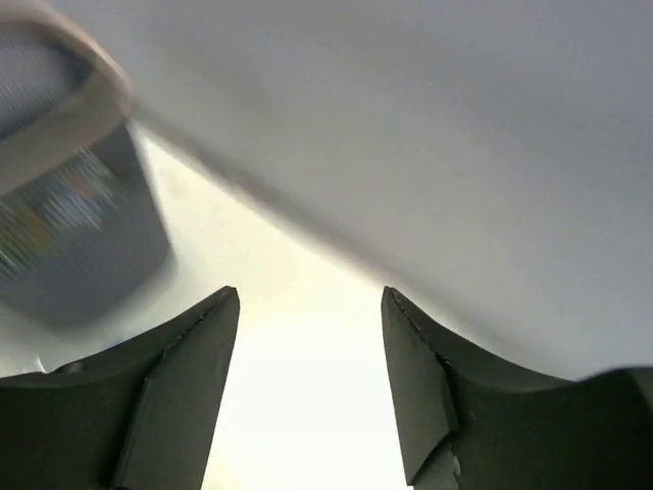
Which one is less deep in the scene, the surface at x=113, y=278 or the surface at x=499, y=366?

The surface at x=499, y=366 is the nearer one.

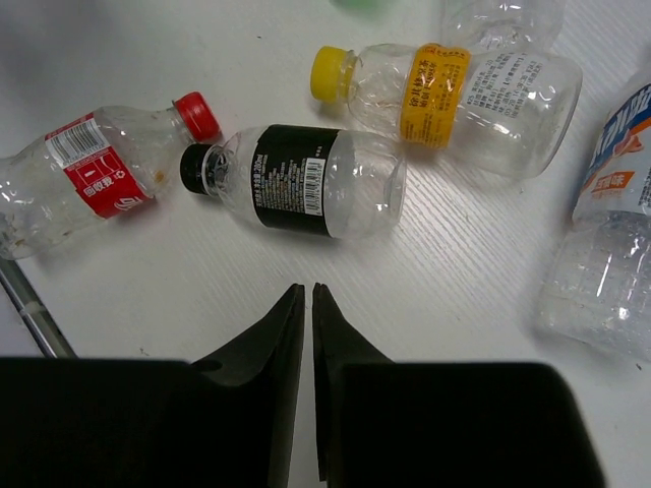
Which one is less deep in the scene, the surface at x=421, y=115 or the surface at x=480, y=227?

The surface at x=421, y=115 is the nearer one.

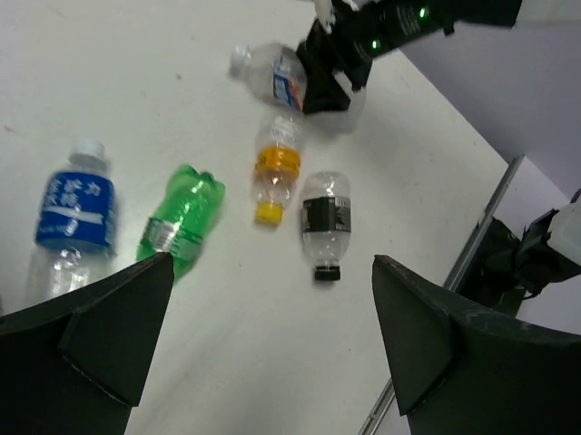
Which one is less deep in the scene, the surface at x=103, y=359 or the surface at x=320, y=286?

The surface at x=103, y=359 is the nearer one.

